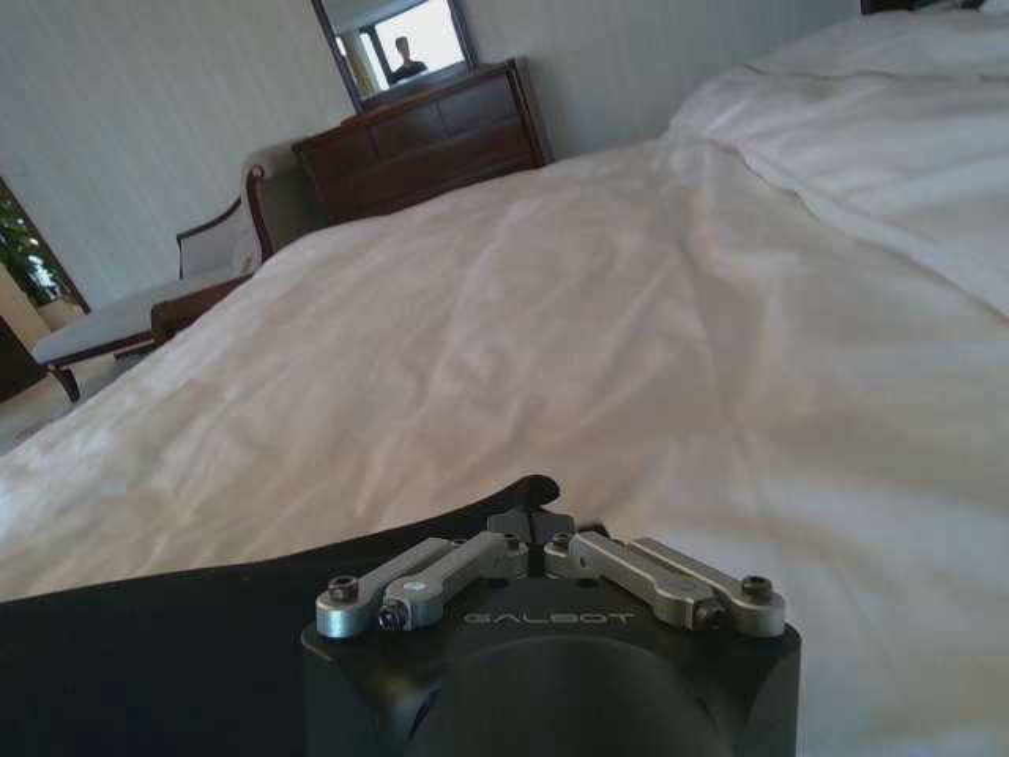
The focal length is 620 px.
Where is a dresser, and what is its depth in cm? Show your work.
Pixel: (464, 133)
Edges: (311, 177), (534, 109)
Size in pixels = sqrt((534 - 311)^2 + (177 - 109)^2) = 233 px
Real size: about 114.5 cm
Distance = focal length * real size / size in pixels = 620 * 114.5 / 233 = 304.7 cm
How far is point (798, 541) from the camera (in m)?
0.270
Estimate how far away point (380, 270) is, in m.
1.001
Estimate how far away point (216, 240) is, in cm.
360.8
